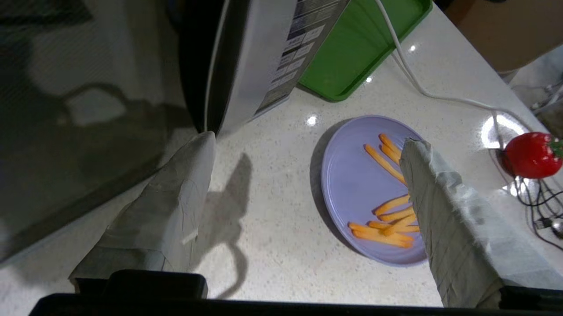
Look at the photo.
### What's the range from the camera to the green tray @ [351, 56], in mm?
433 mm

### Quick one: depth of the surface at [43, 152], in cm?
14.8 cm

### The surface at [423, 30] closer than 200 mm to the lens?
No

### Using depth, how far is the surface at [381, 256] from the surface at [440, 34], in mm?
435 mm

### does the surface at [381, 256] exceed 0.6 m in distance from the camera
No

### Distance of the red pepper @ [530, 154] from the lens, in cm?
42.6 cm

